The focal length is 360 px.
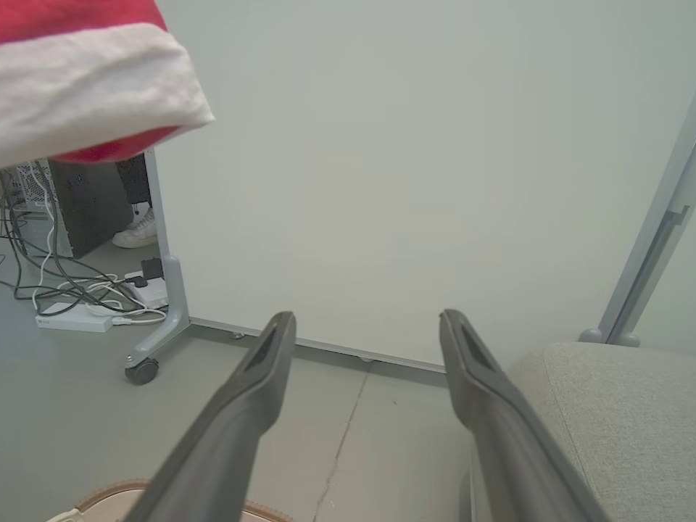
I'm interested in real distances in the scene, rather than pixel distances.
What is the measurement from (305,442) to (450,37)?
725 mm

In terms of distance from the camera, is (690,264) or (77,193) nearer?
(690,264)

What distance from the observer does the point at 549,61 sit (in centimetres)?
52.6

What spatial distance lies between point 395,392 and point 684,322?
57.7cm

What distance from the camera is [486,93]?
0.562 metres

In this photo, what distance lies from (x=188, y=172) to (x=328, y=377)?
1.732 ft

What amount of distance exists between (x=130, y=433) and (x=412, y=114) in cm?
75.0

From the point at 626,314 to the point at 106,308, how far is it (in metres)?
1.225

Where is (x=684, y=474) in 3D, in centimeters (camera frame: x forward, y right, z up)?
(25.3, 25.6, -16.3)

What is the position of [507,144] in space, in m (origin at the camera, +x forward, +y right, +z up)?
(0.586, 0.266, 0.195)

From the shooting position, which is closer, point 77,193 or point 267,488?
point 267,488

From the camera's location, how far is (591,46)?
50.7 cm

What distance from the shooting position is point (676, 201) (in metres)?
0.565

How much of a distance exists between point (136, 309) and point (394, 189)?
2.628 ft

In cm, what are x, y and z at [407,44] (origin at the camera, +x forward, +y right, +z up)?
(55.7, 9.4, 34.2)

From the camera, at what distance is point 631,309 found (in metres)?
0.646

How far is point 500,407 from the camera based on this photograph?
0.229 ft

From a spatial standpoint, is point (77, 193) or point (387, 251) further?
point (77, 193)

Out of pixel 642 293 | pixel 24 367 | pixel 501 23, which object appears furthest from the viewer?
pixel 24 367

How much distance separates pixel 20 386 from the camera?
2.380ft

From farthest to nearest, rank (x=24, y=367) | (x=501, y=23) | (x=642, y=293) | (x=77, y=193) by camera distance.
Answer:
(x=77, y=193) → (x=24, y=367) → (x=642, y=293) → (x=501, y=23)

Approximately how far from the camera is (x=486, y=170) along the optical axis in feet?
2.000

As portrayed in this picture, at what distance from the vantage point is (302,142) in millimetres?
655
